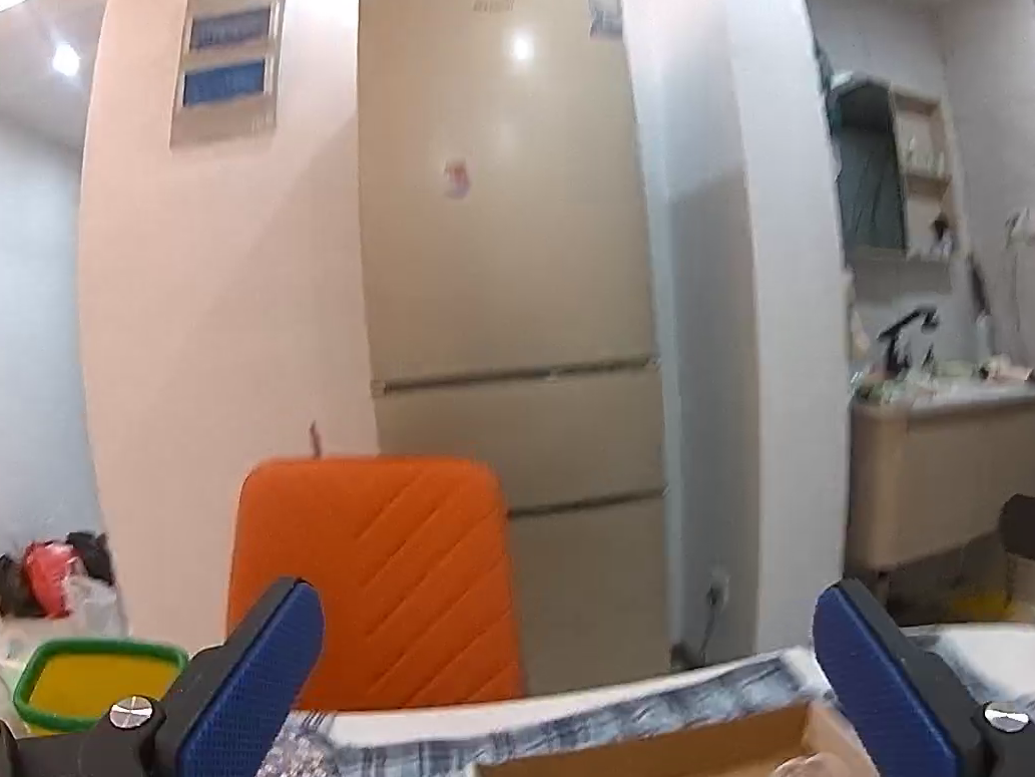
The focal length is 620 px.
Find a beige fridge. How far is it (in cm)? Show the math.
Pixel: (502, 183)
Edges: (370, 341), (652, 318)
Size in the image = √((652 − 370)² + (341 − 318)²) = 283 px
Real size ≈ 50.6 cm
Depth = focal length × real size ÷ size in the image = 620 × 50.6 ÷ 283 = 110.9 cm
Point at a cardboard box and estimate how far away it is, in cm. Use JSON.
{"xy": [707, 772], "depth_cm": 35.8}
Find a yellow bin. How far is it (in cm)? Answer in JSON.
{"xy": [73, 682], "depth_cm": 32.1}
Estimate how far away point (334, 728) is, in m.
0.428
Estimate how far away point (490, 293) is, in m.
1.049
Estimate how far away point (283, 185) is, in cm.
140.9
